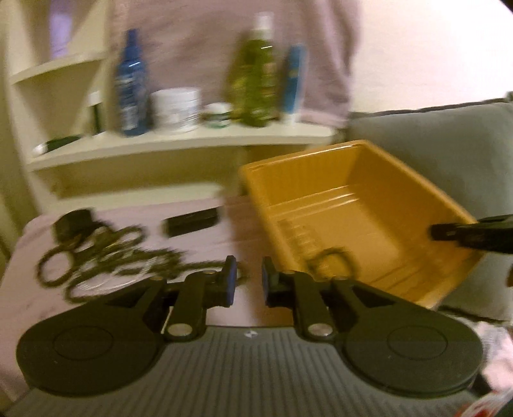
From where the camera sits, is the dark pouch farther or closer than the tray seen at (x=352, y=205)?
closer
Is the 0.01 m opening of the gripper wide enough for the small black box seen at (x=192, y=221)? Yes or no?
no
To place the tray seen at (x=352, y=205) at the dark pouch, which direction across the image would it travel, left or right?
left
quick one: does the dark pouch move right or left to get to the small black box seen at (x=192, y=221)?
right
